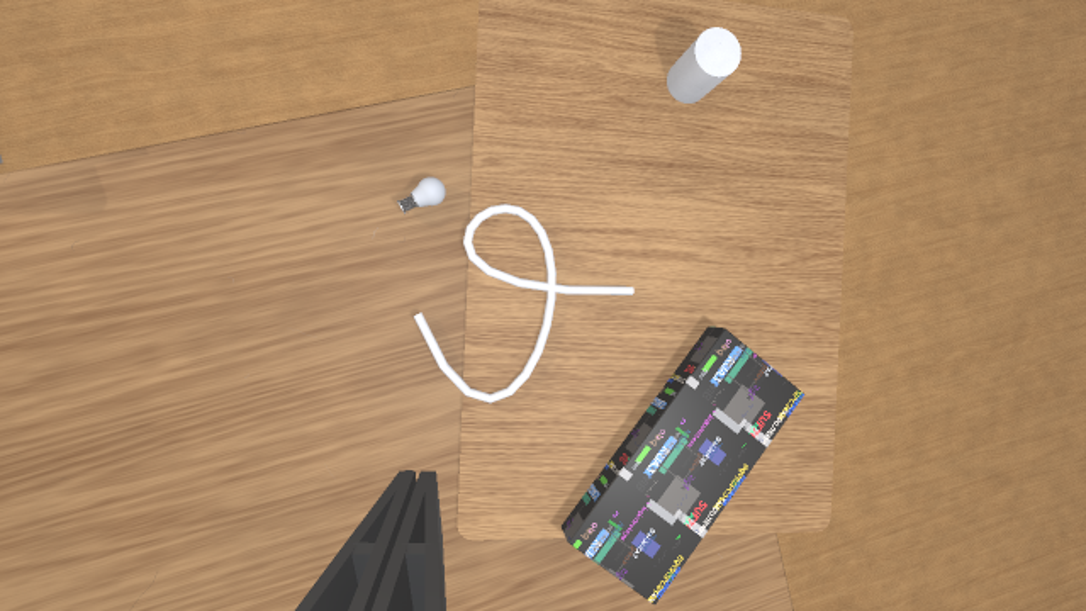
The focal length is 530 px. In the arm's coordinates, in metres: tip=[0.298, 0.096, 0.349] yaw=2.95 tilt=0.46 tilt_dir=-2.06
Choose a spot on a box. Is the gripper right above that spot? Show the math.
Box: pixel (681, 464)
Spot straight below the gripper: (453, 350)
Error right in the image ≈ 0.169 m
Error up in the image ≈ -0.083 m
Image right, in the arm's axes = (cos(yaw), sin(yaw)) = (cos(2.95), sin(2.95)) = (-0.982, 0.190)
Image up, in the arm's axes = (-sin(yaw), cos(yaw)) = (-0.190, -0.982)
Move = error right × image right + error up × image up = 0.169 × (-0.982, 0.190) + (-0.083) × (-0.190, -0.982) = (-0.150, 0.114) m
Target = tip + move = (0.298, 0.096) + (-0.150, 0.114) = (0.148, 0.210) m
Length of the move = √((-0.150)² + 0.114²) = 0.188 m
Lined up (within 0.02 m)? 0.188 ≥ 0.02, so no
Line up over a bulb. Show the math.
Bulb: pixel (425, 194)
Spot straight below the gripper: (453, 350)
Error right in the image ≈ -0.020 m
Error up in the image ≈ 0.114 m
Image right, in the arm's axes = (cos(yaw), sin(yaw)) = (cos(2.95), sin(2.95)) = (-0.982, 0.190)
Image up, in the arm's axes = (-sin(yaw), cos(yaw)) = (-0.190, -0.982)
Move = error right × image right + error up × image up = -0.020 × (-0.982, 0.190) + 0.114 × (-0.190, -0.982) = (-0.002, -0.116) m
Target = tip + move = (0.298, 0.096) + (-0.002, -0.116) = (0.296, -0.020) m
Length of the move = √((-0.002)² + (-0.116)²) = 0.116 m
Lined up already (within 0.02 m)? 0.116 ≥ 0.02, so no
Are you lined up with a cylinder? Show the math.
Cylinder: pixel (705, 65)
Spot straight below the gripper: (453, 350)
Error right in the image ≈ 0.174 m
Error up in the image ≈ 0.205 m
Image right, in the arm's axes = (cos(yaw), sin(yaw)) = (cos(2.95), sin(2.95)) = (-0.982, 0.190)
Image up, in the arm's axes = (-sin(yaw), cos(yaw)) = (-0.190, -0.982)
Move = error right × image right + error up × image up = 0.174 × (-0.982, 0.190) + 0.205 × (-0.190, -0.982) = (-0.210, -0.168) m
Target = tip + move = (0.298, 0.096) + (-0.210, -0.168) = (0.088, -0.072) m
Length of the move = √((-0.210)² + (-0.168)²) = 0.269 m
Lined up (within 0.02 m)? 0.269 ≥ 0.02, so no
